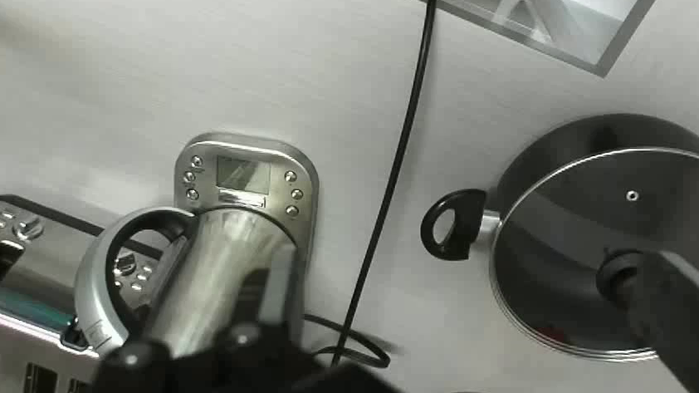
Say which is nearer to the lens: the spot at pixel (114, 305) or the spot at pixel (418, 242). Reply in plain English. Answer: The spot at pixel (114, 305) is closest.
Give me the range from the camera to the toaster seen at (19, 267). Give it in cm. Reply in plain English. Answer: The toaster seen at (19, 267) sits about 68.0 centimeters away.
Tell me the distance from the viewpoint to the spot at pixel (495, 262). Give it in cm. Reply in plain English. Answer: Roughly 61.8 centimeters.
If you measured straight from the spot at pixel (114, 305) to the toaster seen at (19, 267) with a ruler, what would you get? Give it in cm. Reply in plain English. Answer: It's about 17.1 centimeters.
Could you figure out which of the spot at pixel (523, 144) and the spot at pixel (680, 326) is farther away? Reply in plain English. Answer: The spot at pixel (523, 144) is further away.
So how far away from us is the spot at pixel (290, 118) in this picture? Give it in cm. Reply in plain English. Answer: 67.7 centimeters.
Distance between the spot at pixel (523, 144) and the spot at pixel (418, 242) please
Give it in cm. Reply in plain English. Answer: It's about 17.5 centimeters.
